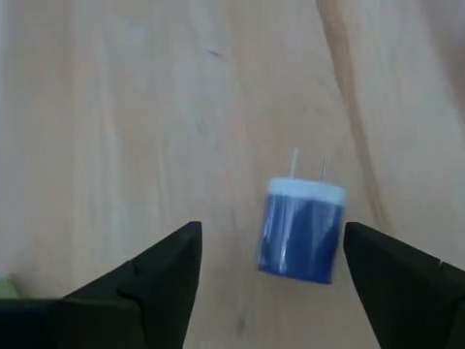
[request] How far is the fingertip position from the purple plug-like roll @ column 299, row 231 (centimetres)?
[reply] 0.9
